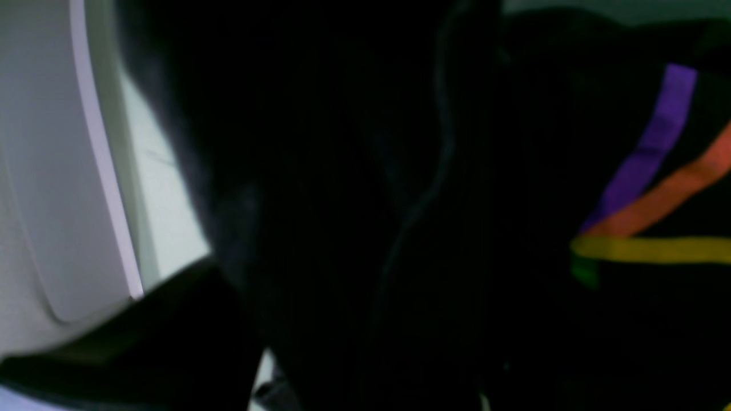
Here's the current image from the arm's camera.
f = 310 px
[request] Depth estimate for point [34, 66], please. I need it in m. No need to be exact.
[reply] 0.35
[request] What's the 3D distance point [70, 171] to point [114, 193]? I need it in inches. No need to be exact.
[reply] 2
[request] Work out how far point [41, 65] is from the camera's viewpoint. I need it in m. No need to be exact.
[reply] 0.36
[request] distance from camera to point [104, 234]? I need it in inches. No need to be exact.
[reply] 19
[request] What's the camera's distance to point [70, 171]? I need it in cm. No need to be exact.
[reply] 41
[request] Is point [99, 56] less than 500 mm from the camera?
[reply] Yes.
